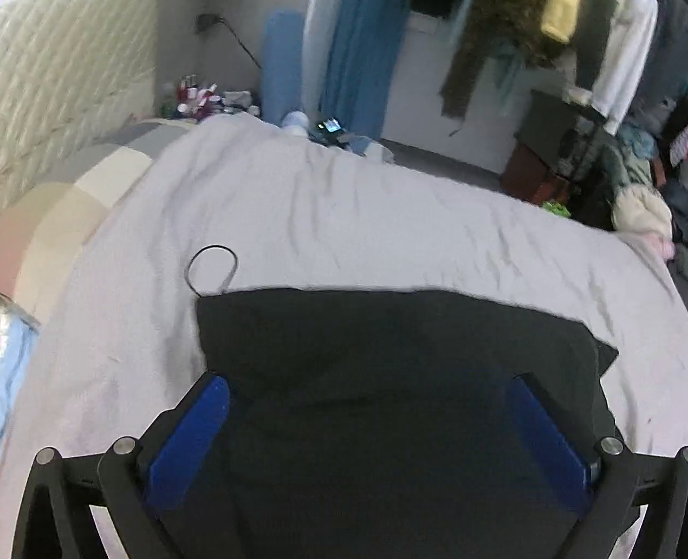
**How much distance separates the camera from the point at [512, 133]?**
202.0 cm from the camera.

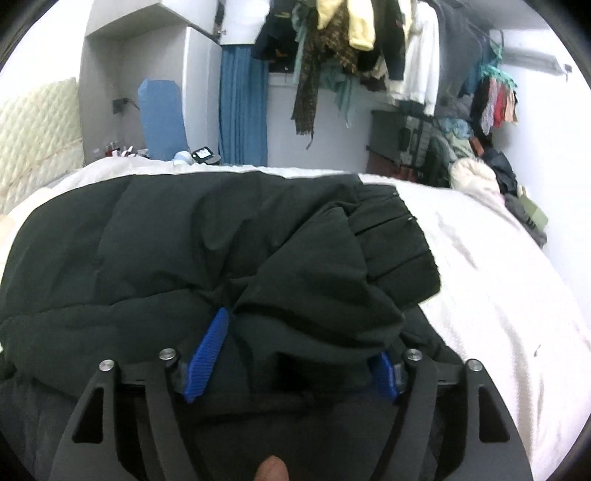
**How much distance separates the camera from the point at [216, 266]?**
12.9 cm from the camera.

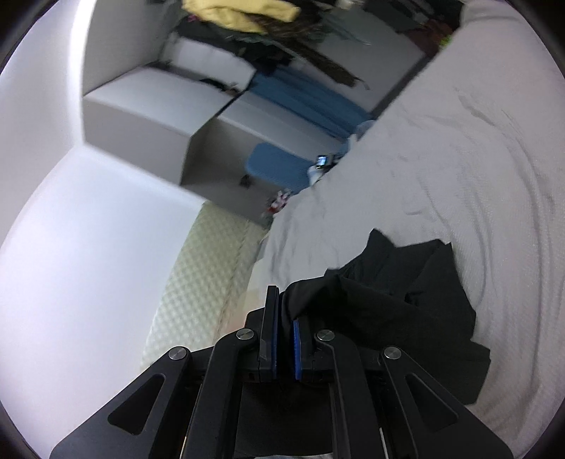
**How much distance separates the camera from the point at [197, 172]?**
156.6 cm from the camera.

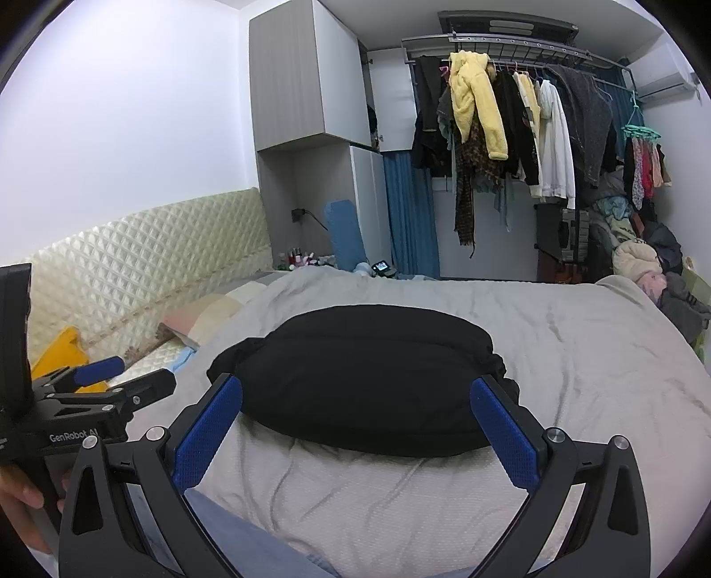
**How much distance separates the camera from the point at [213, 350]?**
73.1 cm from the camera.

